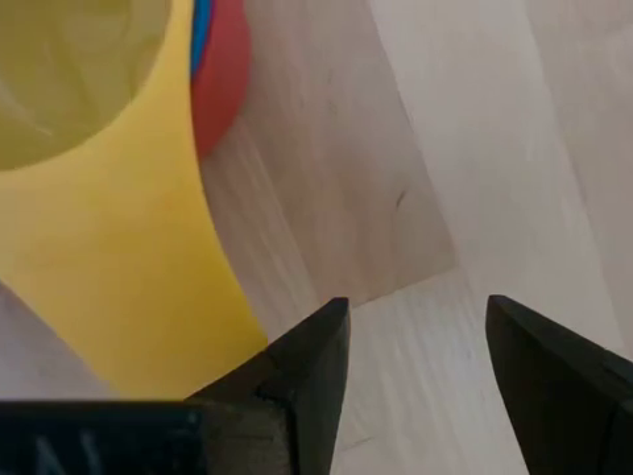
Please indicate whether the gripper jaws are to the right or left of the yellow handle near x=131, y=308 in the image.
right

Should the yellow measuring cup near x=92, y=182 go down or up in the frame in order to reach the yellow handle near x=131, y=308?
down

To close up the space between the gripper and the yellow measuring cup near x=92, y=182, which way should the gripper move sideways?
left

